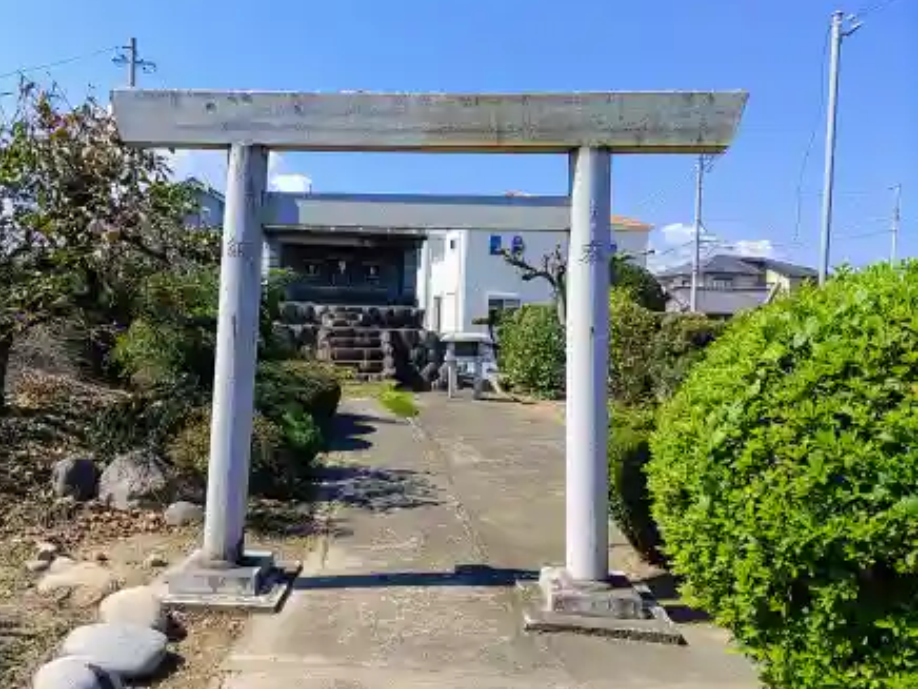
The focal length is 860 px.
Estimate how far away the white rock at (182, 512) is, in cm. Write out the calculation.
Edges: (162, 513), (203, 513)
Physical size: about 33.5 cm
Apparent size = 203 - 162 = 41 px
Distance = focal length * physical size / apparent size = 860 * 33.5 / 41 = 702.7 cm
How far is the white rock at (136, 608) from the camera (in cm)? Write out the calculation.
Edges: (98, 605), (167, 616)
Physical size: about 39.0 cm
Apparent size = sqrt((167 - 98)^2 + (616 - 605)^2) = 70 px
Distance = focal length * physical size / apparent size = 860 * 39.0 / 70 = 479.1 cm
